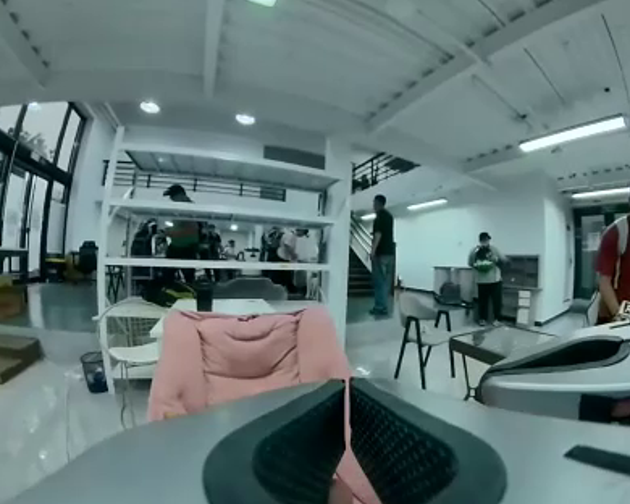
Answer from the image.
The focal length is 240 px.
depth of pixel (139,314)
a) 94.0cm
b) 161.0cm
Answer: b) 161.0cm
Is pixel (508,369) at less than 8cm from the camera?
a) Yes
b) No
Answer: b) No
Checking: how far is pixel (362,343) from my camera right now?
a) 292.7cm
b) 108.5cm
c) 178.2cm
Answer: a) 292.7cm
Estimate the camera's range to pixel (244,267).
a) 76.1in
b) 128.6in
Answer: a) 76.1in
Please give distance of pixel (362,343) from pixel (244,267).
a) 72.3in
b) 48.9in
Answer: a) 72.3in
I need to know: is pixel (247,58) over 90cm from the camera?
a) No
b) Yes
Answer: b) Yes
